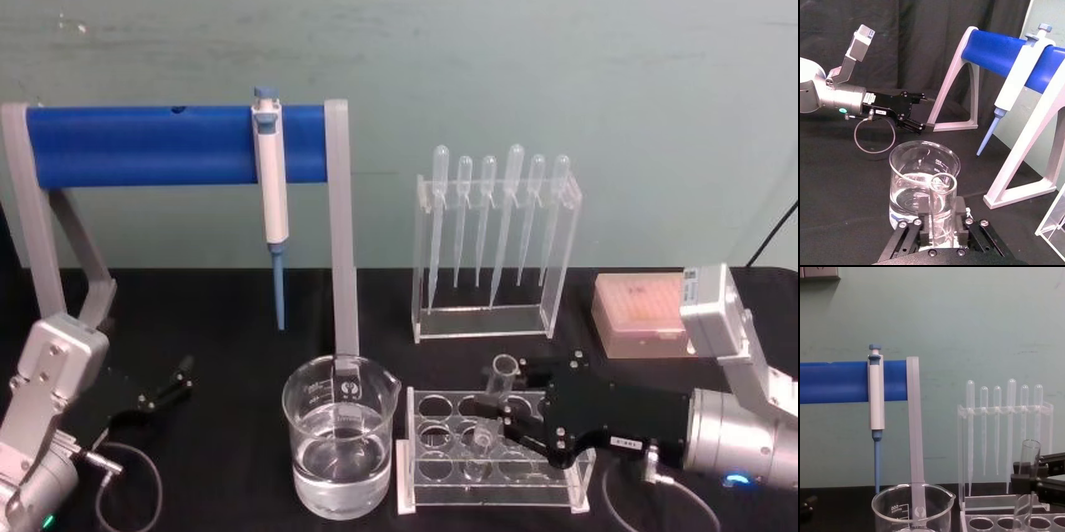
The distance between the lens and the spot at (1045,124) is 33 cm.
The spot at (885,138) lies at a distance from the tube at (942,212) of about 43 cm.
Seen from the camera, the tube at (942,212) lies at a depth of 13 cm.
Along the camera's viewing axis, the spot at (885,138) is 54 cm out.
The camera depth at the spot at (1013,156) is 36 cm.
Between the spot at (1024,177) and the spot at (1046,21), the one that lies farther from the camera is the spot at (1046,21).
The spot at (958,92) sits 100 cm from the camera.
